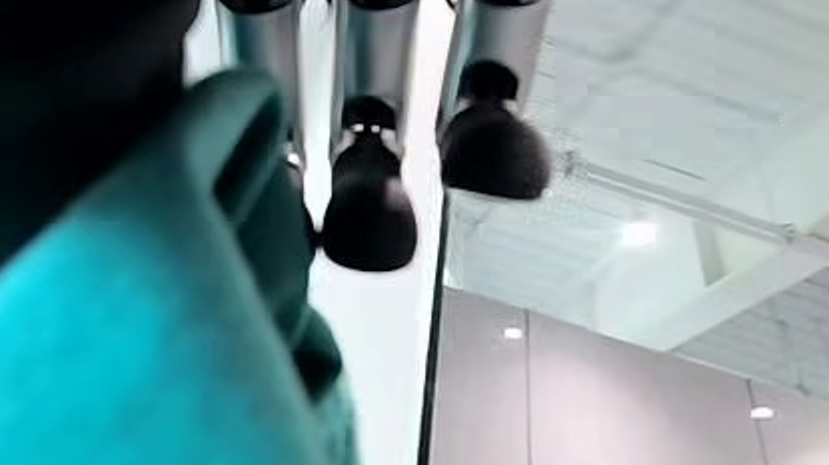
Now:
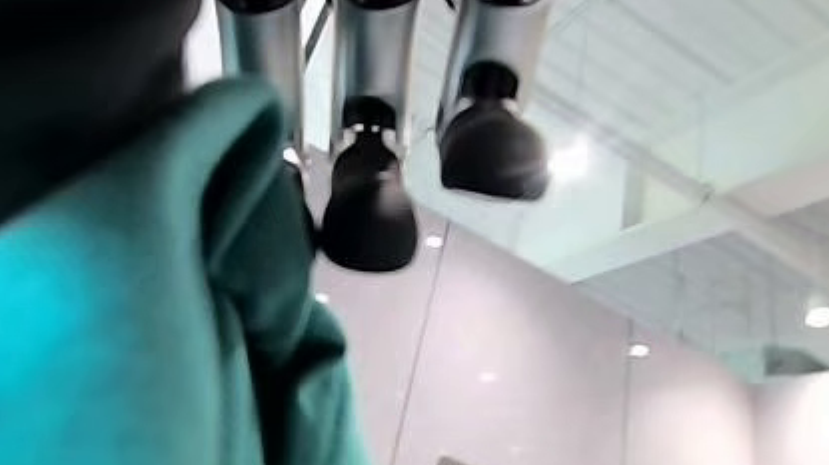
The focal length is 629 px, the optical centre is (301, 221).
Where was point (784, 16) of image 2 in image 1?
[813, 50]
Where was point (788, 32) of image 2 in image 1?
[822, 64]
